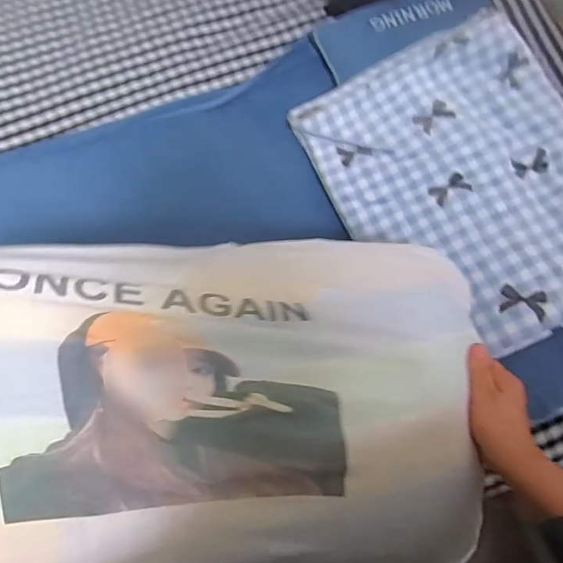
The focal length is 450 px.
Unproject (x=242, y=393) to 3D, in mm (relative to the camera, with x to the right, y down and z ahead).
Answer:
(-37, 93, 387)

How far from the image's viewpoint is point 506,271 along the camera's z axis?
640mm

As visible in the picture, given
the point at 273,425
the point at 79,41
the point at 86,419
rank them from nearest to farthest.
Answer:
the point at 86,419, the point at 273,425, the point at 79,41

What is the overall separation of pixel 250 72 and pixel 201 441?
66.3cm

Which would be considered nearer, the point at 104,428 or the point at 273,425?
the point at 104,428

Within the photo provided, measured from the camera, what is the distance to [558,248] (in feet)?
2.120

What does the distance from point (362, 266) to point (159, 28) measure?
0.626 metres

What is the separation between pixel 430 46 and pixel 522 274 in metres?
0.373

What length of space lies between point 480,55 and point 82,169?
652mm

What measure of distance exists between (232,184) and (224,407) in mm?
480

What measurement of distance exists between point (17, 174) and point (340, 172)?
1.751ft

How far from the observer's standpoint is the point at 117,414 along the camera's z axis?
34.1 cm

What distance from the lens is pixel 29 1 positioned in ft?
2.537

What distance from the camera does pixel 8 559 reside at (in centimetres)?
30.9

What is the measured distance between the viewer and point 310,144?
75.2 centimetres

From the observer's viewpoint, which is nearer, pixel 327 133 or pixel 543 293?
pixel 543 293

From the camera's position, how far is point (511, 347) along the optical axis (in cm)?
62.3

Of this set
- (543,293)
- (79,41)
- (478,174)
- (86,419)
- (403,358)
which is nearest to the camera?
(86,419)

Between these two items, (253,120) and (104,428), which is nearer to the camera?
(104,428)

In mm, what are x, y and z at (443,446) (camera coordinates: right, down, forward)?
(155, 161, 492)

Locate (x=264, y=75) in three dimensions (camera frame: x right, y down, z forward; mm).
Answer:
(-36, -375, 789)

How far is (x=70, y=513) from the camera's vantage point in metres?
0.323

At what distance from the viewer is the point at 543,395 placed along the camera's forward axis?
644 mm
